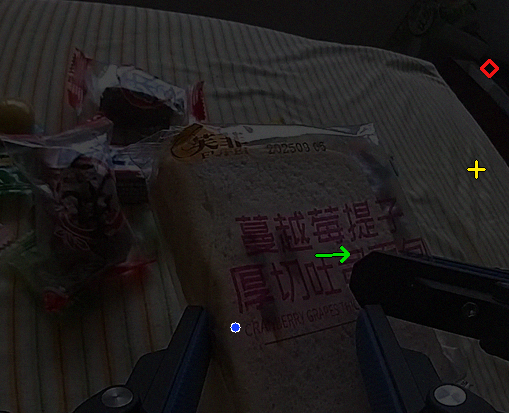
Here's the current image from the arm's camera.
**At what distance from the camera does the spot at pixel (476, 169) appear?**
37.3 cm

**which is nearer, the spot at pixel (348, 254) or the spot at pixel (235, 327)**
The spot at pixel (235, 327)

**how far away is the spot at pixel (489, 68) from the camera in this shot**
94.3 cm

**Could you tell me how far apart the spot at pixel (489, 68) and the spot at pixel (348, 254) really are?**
107.2 cm

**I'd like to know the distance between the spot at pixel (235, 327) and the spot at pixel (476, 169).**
35.3 cm

